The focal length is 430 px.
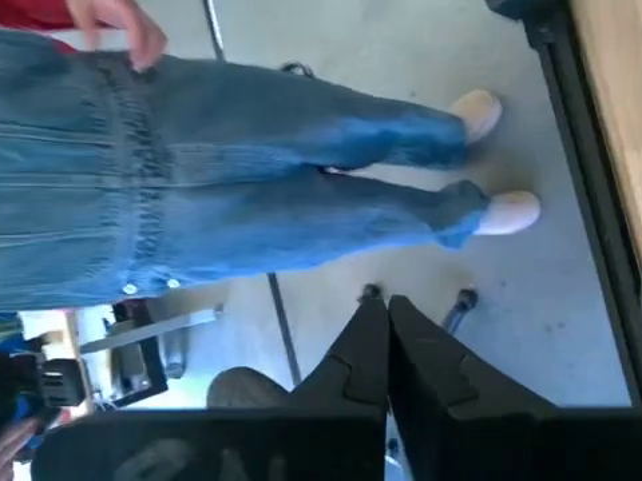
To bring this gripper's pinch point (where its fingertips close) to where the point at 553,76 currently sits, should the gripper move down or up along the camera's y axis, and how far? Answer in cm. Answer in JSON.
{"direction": "up", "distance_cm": 12.7}

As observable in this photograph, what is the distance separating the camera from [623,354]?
0.271 metres

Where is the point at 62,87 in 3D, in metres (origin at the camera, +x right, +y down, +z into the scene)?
(-0.234, -0.139, 0.410)

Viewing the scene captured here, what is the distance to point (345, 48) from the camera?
59.25 inches

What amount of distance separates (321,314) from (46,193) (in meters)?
1.496

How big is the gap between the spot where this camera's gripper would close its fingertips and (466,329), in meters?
1.279

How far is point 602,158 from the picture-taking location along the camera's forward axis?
26.3 centimetres

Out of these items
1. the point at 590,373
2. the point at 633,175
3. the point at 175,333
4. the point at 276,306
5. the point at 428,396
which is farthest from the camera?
the point at 175,333

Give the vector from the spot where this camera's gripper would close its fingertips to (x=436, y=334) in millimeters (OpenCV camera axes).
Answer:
(3, -1, -29)

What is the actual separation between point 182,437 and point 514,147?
3.958ft

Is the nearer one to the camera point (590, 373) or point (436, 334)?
point (436, 334)

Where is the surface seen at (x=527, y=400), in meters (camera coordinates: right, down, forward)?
(0.028, 0.022, 0.056)

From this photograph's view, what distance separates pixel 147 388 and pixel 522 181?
2467 mm

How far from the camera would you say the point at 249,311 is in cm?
231.0

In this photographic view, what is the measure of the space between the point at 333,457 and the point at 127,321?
3.377 meters

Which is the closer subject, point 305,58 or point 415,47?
point 415,47

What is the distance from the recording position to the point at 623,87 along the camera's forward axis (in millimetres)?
250

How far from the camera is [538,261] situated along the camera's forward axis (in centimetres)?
108.5

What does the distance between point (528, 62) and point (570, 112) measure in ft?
3.018

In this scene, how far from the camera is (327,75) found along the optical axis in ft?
5.245

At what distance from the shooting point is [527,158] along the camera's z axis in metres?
1.071

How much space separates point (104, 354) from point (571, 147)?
115.35 inches

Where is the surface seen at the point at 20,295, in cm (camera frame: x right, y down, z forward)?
(-27.7, 5.1, 42.0)

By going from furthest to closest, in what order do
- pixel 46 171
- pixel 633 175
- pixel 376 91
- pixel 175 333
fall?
1. pixel 175 333
2. pixel 376 91
3. pixel 46 171
4. pixel 633 175

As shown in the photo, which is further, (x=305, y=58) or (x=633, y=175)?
(x=305, y=58)

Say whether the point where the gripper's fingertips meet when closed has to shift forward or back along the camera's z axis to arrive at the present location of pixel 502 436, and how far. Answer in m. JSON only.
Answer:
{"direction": "back", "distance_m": 0.065}

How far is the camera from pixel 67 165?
410 mm
